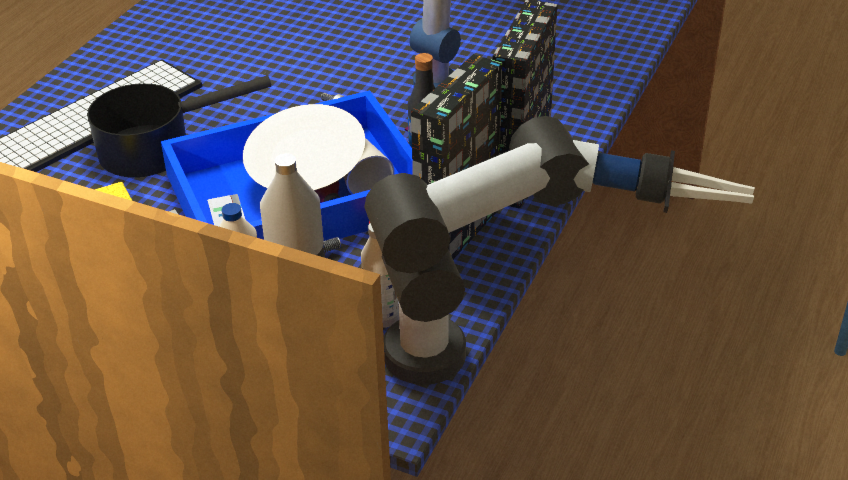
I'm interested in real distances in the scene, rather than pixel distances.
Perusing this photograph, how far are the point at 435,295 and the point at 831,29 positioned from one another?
9.382 ft

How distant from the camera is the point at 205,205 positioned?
7.203ft

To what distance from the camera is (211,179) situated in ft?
7.395

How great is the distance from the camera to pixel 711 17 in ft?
10.200

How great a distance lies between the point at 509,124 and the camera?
207.4 centimetres

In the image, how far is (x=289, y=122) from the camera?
2.245m

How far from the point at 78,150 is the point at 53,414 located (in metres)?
0.652

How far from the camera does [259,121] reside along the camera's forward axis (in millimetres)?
2267

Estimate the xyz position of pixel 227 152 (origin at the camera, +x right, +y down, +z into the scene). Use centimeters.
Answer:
(-35.9, -16.0, 227.7)

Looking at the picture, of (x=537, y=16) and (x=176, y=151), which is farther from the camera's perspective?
(x=176, y=151)

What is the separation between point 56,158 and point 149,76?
0.964 feet

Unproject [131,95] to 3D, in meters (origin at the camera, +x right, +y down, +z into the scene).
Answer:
(-0.550, -0.272, 2.344)

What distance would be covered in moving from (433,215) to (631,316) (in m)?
1.533

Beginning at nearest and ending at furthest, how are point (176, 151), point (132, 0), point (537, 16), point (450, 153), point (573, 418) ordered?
point (450, 153), point (537, 16), point (176, 151), point (573, 418), point (132, 0)

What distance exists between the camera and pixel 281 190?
70.13 inches

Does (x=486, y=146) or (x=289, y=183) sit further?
(x=486, y=146)

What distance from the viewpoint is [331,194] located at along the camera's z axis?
7.032 feet
